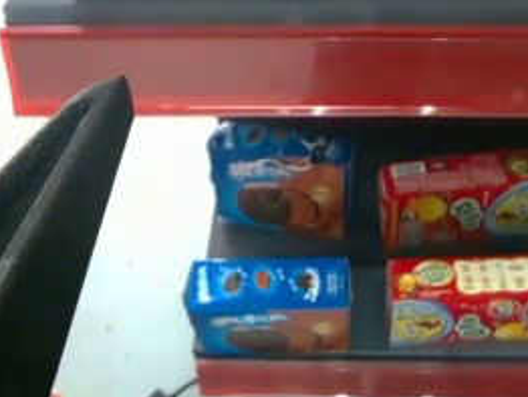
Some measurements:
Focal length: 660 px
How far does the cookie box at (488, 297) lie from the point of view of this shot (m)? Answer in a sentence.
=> Its depth is about 0.531 meters.
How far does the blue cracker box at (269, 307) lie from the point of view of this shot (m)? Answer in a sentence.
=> Its depth is about 0.526 meters.
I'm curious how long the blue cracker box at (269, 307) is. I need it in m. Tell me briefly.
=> Roughly 0.128 meters at its longest.
